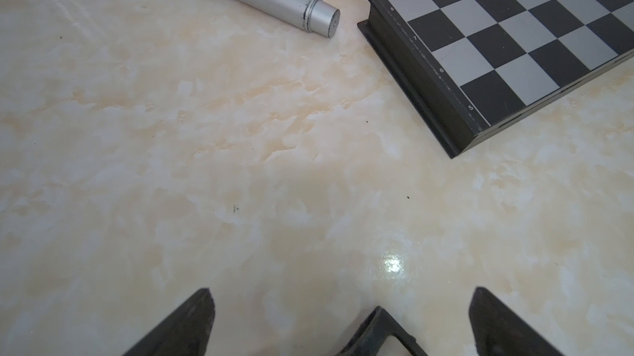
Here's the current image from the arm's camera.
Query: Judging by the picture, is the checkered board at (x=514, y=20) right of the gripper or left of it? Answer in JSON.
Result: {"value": "right"}
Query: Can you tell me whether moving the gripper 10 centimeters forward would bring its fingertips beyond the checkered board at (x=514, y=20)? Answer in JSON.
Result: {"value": false}
